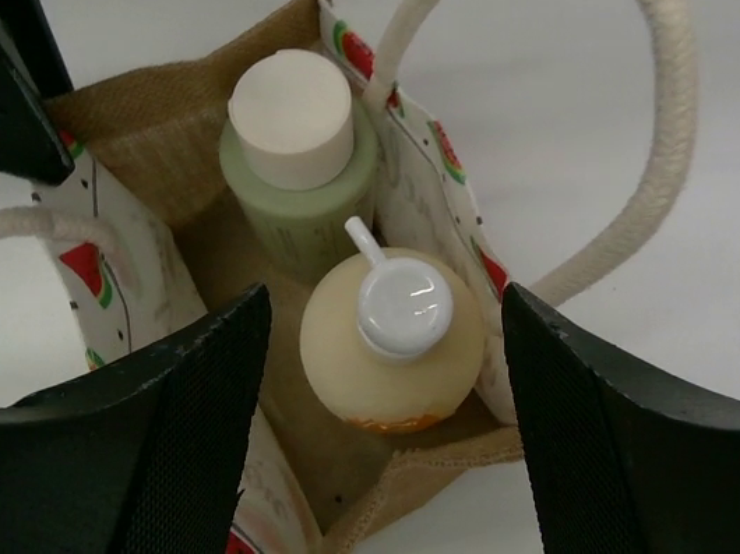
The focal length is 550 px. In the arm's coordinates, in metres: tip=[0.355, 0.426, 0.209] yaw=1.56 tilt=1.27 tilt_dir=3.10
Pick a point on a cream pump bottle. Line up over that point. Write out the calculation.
Cream pump bottle: at (393, 324)
Spot straight below the gripper: (378, 317)
Gap right in the image ≈ 0.005 m
Gap up in the image ≈ -0.003 m
Image right, in the arm's axes = (cos(yaw), sin(yaw)) = (cos(1.56), sin(1.56)) = (0.011, 1.000)
Image up, in the arm's axes = (-sin(yaw), cos(yaw)) = (-1.000, 0.011)
Move = gap right × image right + gap up × image up = 0.005 × (0.011, 1.000) + (-0.003) × (-1.000, 0.011) = (0.003, 0.005) m
Goal = tip + move = (0.355, 0.426) + (0.003, 0.005) = (0.358, 0.431) m
Distance to move = √(0.003² + 0.005²) = 0.006 m
Lined up to begin with (within 0.02 m)? 0.006 < 0.02, so yes
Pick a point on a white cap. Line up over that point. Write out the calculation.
White cap: at (291, 101)
Spot straight below the gripper: (378, 317)
Gap right in the image ≈ -0.033 m
Gap up in the image ≈ 0.085 m
Image right, in the arm's axes = (cos(yaw), sin(yaw)) = (cos(1.56), sin(1.56)) = (0.011, 1.000)
Image up, in the arm's axes = (-sin(yaw), cos(yaw)) = (-1.000, 0.011)
Move = gap right × image right + gap up × image up = -0.033 × (0.011, 1.000) + 0.085 × (-1.000, 0.011) = (-0.085, -0.032) m
Goal = tip + move = (0.355, 0.426) + (-0.085, -0.032) = (0.270, 0.394) m
Distance to move = √((-0.085)² + (-0.032)²) = 0.091 m
Lined up to begin with (within 0.02 m)? 0.091 ≥ 0.02, so no
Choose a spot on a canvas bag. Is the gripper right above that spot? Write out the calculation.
Canvas bag: at (151, 122)
Spot straight below the gripper: (378, 317)
Gap right in the image ≈ -0.093 m
Gap up in the image ≈ 0.088 m
Image right, in the arm's axes = (cos(yaw), sin(yaw)) = (cos(1.56), sin(1.56)) = (0.011, 1.000)
Image up, in the arm's axes = (-sin(yaw), cos(yaw)) = (-1.000, 0.011)
Move = gap right × image right + gap up × image up = -0.093 × (0.011, 1.000) + 0.088 × (-1.000, 0.011) = (-0.089, -0.092) m
Goal = tip + move = (0.355, 0.426) + (-0.089, -0.092) = (0.266, 0.334) m
Distance to move = √((-0.089)² + (-0.092)²) = 0.128 m
Lined up (within 0.02 m)? 0.128 ≥ 0.02, so no
